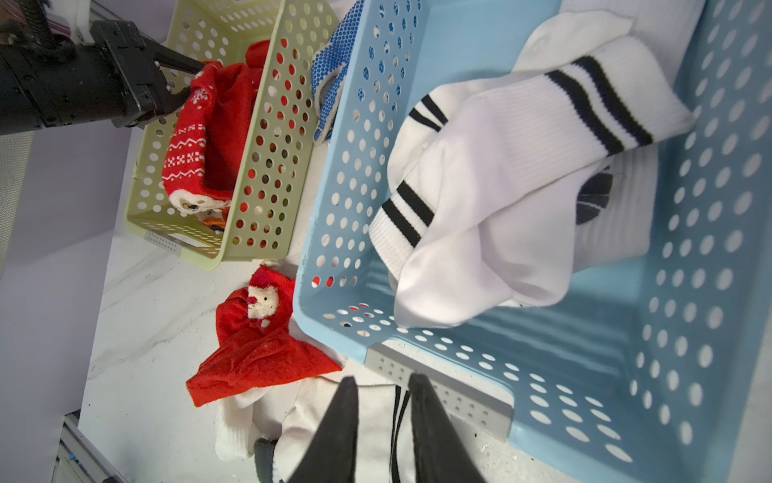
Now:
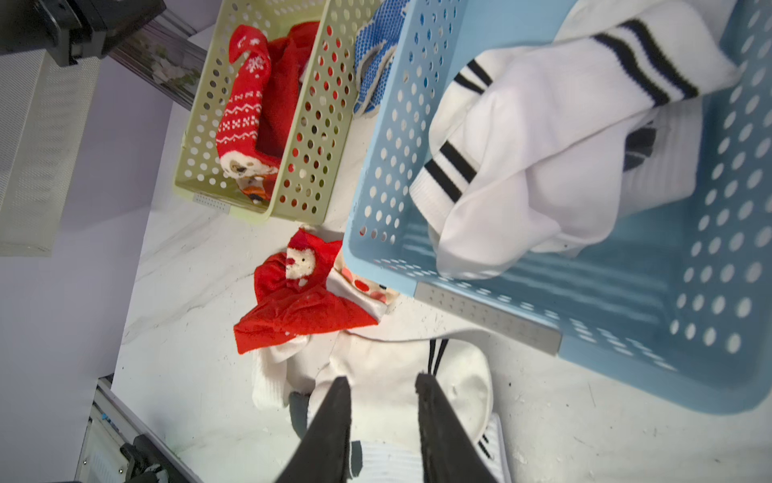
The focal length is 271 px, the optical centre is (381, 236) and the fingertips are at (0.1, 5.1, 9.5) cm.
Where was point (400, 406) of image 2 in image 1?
[364, 459]
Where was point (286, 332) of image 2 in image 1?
[242, 386]
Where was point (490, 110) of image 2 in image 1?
[441, 158]
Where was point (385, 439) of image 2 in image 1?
out of view
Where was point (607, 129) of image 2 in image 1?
[561, 179]
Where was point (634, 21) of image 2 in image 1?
[588, 58]
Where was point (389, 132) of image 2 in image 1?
[339, 175]
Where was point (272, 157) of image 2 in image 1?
[224, 192]
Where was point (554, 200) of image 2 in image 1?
[508, 257]
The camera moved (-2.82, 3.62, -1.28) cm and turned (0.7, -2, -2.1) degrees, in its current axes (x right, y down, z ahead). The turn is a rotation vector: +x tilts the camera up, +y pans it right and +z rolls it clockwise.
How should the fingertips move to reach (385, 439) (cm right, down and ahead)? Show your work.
In image 1: out of view, so can't triangulate
Estimated depth: about 23.7 cm
Right of the camera: about 0.4 cm
Down from the camera: about 16.6 cm
From the fingertips = (right, down, depth) - fingertips = (0.4, 16.6, 23.7) - (0.1, 5.1, 9.5) = (0.3, 11.5, 14.2) cm
Between the fingers? no
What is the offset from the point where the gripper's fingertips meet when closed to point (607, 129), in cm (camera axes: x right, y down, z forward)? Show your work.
In image 1: (561, 179)
Lens distortion: small
With the camera's turn undone = (561, 179) rotated by (-0.7, 2, 2.1) degrees = (576, 188)
Disparity in y = 188 - 129 = 59 px
Pixels from centre = 188 - 236 = -48 px
Depth = (focal length * move down - pixels from centre * move ahead) / disparity = (271 * 3.62 - (-48) * (-1.28)) / 59 = (981.02 - 61.44) / 59 = 919.58 / 59 = 15.6 cm
Right of the camera: about 13.1 cm
Down from the camera: about -5.7 cm
From the fingertips = (right, down, depth) - fingertips = (13.1, -5.7, 15.6) - (0.1, 5.1, 9.5) = (13.0, -10.8, 6.1) cm
Between the fingers? no
